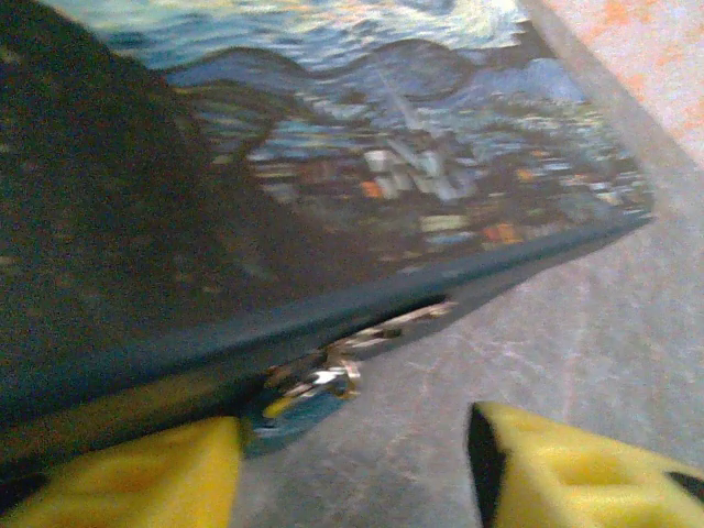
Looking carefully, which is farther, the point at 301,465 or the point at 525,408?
the point at 525,408

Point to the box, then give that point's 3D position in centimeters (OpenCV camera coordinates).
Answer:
(385, 166), at (0.6, -1.6, 6.9)

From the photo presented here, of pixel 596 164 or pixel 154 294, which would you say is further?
pixel 596 164

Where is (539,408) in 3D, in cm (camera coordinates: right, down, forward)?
(7.0, 5.2, 15.5)

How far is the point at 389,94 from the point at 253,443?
0.266 ft

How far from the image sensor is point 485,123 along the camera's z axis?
0.281ft

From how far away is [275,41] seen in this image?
0.07 meters

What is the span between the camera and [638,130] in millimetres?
364

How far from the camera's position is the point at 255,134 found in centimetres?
6.4

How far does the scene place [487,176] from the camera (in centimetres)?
7.8

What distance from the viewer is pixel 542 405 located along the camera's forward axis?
15.7 cm

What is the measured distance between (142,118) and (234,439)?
68 millimetres

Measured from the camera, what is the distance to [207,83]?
0.06 metres

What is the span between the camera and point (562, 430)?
0.251 feet

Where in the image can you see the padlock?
(323, 377)

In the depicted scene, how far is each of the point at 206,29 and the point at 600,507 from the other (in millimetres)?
90

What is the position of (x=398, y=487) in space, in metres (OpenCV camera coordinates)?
(0.014, 0.061, 0.117)

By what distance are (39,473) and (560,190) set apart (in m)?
0.10
